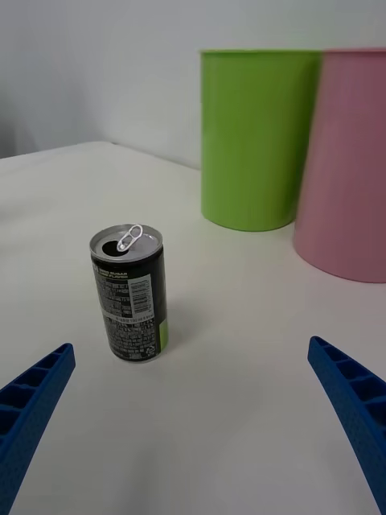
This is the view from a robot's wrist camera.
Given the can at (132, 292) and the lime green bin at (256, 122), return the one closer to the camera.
That's the can.

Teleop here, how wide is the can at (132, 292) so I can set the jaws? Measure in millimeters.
Roughly 49 millimeters.

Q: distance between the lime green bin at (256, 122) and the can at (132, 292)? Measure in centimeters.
Estimated: 26.7 centimeters.

